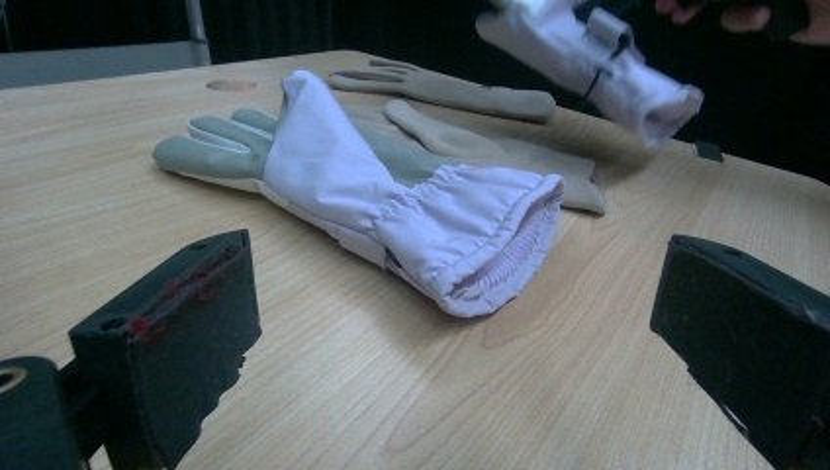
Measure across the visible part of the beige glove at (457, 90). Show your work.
True span ≈ 23.9 cm
Edges: (338, 70), (555, 107)
Apparent span = sqrt((555 - 338)^2 + (107 - 70)^2) = 220 px
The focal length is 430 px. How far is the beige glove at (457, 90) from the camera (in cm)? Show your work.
Distance from the camera = focal length * true span / apparent span = 430 * 23.9 / 220 = 46.7 cm
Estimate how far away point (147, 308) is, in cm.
6.0
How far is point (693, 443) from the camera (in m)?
0.14
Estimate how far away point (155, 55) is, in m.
0.78
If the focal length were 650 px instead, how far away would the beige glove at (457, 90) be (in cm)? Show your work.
Distance from the camera = focal length * true span / apparent span = 650 * 23.9 / 220 = 70.6 cm
